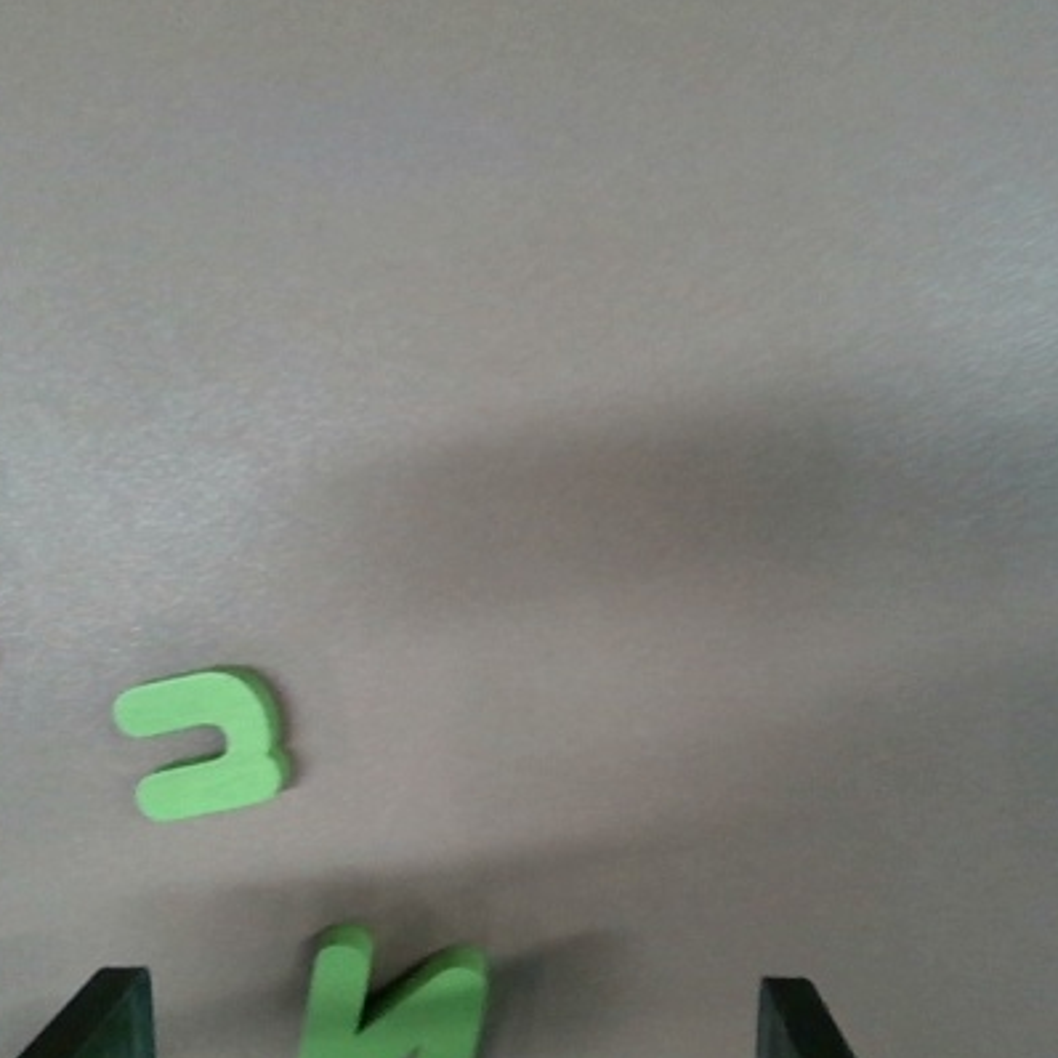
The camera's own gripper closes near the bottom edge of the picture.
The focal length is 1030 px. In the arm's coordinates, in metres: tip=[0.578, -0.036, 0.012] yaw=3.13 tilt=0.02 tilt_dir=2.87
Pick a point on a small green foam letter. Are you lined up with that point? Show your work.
Small green foam letter: pixel (426, 1019)
Going straight down, the gripper lands at: (459, 998)
Offset right in the picture ~ -0.006 m
Offset up in the picture ~ -0.004 m
Picture right, in the arm's axes = (cos(yaw), sin(yaw)) = (cos(3.13), sin(3.13)) = (-1.000, 0.012)
Picture up, in the arm's axes = (-sin(yaw), cos(yaw)) = (-0.012, -1.000)
Move = offset right * picture right + offset up * picture up = -0.006 * (-1.000, 0.012) + (-0.004) * (-0.012, -1.000) = (0.006, 0.004) m
New position = tip + move = (0.578, -0.036) + (0.006, 0.004) = (0.584, -0.032) m
Length of the move = sqrt(0.006**2 + 0.004**2) = 0.007 m
Lined up (within 0.02 m)? 0.007 < 0.02, so yes
